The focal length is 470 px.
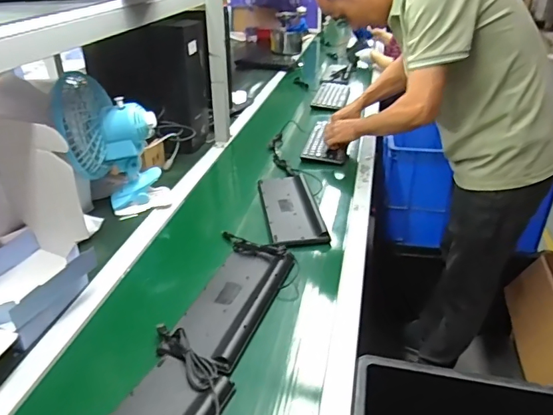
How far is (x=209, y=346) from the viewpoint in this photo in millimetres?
708

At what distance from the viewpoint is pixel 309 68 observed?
285.3 cm

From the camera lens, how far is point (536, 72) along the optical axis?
1014 mm

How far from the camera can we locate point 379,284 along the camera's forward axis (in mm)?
1707

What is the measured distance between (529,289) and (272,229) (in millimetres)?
974

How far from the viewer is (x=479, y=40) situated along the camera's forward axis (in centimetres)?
102.7

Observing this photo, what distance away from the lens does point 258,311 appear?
0.778 metres

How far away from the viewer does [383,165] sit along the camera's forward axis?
151.7 centimetres

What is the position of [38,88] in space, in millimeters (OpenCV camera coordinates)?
(-588, -294, 1167)

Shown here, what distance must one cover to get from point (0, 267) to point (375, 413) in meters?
0.732

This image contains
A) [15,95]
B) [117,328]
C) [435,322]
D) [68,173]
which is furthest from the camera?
[435,322]

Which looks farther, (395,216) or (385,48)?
(385,48)

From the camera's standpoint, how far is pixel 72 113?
92.6 cm

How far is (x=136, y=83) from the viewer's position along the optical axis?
51.52 inches

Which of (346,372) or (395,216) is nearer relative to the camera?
(346,372)

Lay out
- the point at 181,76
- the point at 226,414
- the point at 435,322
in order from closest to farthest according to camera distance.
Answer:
the point at 226,414 < the point at 181,76 < the point at 435,322

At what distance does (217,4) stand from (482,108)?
0.719 m

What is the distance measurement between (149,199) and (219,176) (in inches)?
18.07

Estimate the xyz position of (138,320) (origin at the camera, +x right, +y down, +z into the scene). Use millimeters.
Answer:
(-299, 246, 1026)

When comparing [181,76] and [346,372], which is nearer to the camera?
[346,372]

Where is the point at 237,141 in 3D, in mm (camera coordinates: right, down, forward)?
(-133, -226, 1614)

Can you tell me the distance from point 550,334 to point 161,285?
111.5 centimetres

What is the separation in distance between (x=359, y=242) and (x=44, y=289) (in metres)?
0.591
